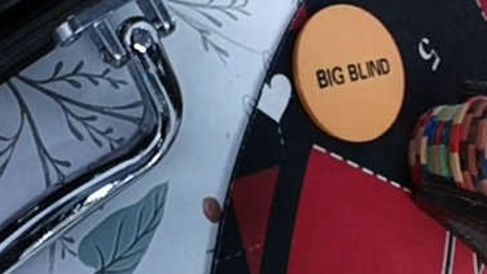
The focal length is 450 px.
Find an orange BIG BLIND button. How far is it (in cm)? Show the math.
Location: (349, 75)
Edge pixels: (349, 5), (349, 141)
Apparent size = 141 - 5 = 136 px
Real size ≈ 4.8 cm
Depth = focal length × real size / apparent size = 450 × 4.8 / 136 = 15.9 cm
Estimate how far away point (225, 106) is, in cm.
13.5
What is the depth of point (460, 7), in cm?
18.8
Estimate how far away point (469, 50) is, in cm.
18.7
